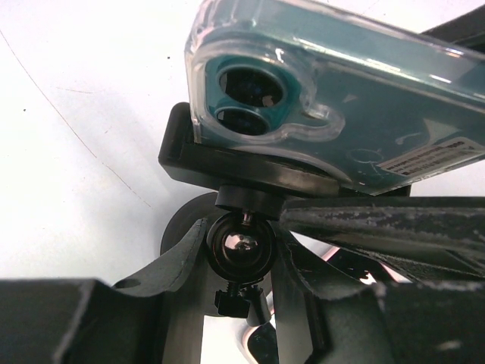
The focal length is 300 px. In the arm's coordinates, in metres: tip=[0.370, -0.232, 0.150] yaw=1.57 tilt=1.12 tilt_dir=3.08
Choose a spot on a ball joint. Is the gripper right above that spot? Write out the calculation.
Ball joint: pixel (240, 247)
Going straight down, the gripper lands at: (240, 219)
Gap right in the image ~ -0.005 m
Gap up in the image ~ -0.015 m
Image right, in the arm's axes = (cos(yaw), sin(yaw)) = (cos(1.57), sin(1.57)) = (0.001, 1.000)
Image up, in the arm's axes = (-sin(yaw), cos(yaw)) = (-1.000, 0.001)
Move = gap right * image right + gap up * image up = -0.005 * (0.001, 1.000) + (-0.015) * (-1.000, 0.001) = (0.015, -0.005) m
Target = tip + move = (0.370, -0.232) + (0.015, -0.005) = (0.385, -0.237) m
Distance to move = sqrt(0.015**2 + (-0.005)**2) = 0.016 m
Lined up (within 0.02 m)? 0.016 < 0.02, so yes
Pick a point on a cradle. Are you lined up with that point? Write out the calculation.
Cradle: pixel (227, 162)
Going straight down, the gripper lands at: (240, 219)
Gap right in the image ~ -0.010 m
Gap up in the image ~ 0.016 m
Image right, in the arm's axes = (cos(yaw), sin(yaw)) = (cos(1.57), sin(1.57)) = (0.001, 1.000)
Image up, in the arm's axes = (-sin(yaw), cos(yaw)) = (-1.000, 0.001)
Move = gap right * image right + gap up * image up = -0.010 * (0.001, 1.000) + 0.016 * (-1.000, 0.001) = (-0.016, -0.010) m
Target = tip + move = (0.370, -0.232) + (-0.016, -0.010) = (0.354, -0.242) m
Distance to move = sqrt((-0.016)**2 + (-0.010)**2) = 0.019 m
Lined up (within 0.02 m)? 0.019 < 0.02, so yes
